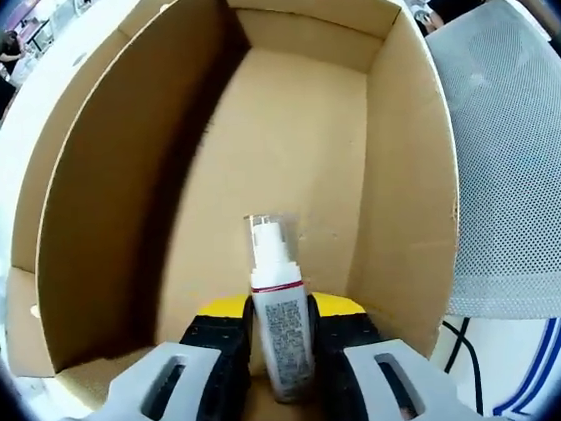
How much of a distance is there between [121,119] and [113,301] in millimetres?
108

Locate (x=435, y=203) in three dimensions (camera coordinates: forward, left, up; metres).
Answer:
(0.065, -0.059, 0.002)

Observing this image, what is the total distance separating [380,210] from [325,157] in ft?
0.201

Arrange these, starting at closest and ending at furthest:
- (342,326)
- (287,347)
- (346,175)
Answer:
(342,326)
(287,347)
(346,175)

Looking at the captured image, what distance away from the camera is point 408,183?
0.287ft

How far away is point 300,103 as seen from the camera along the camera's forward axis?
160 millimetres

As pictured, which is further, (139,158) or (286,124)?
(286,124)

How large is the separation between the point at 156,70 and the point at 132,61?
2.3cm

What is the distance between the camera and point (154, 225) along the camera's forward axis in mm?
132

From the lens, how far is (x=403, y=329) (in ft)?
0.211

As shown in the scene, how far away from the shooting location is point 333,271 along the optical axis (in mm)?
138

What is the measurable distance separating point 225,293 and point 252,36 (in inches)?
8.72

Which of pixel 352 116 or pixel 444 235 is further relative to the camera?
pixel 352 116

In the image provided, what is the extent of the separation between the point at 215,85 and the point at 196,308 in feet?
0.588

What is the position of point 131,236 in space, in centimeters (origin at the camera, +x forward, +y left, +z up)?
(11.1, 9.6, -1.8)

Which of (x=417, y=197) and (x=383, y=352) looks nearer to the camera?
(x=383, y=352)

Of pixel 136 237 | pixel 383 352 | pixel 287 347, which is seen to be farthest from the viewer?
pixel 136 237

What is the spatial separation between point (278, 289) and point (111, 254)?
0.100m

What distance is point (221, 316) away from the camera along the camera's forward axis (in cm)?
8.3

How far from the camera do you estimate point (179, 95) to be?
0.408ft

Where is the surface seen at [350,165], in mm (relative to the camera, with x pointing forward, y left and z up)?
(154, -54, 34)

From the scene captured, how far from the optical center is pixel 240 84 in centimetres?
15.8

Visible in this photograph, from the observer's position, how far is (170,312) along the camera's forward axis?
12.3 cm
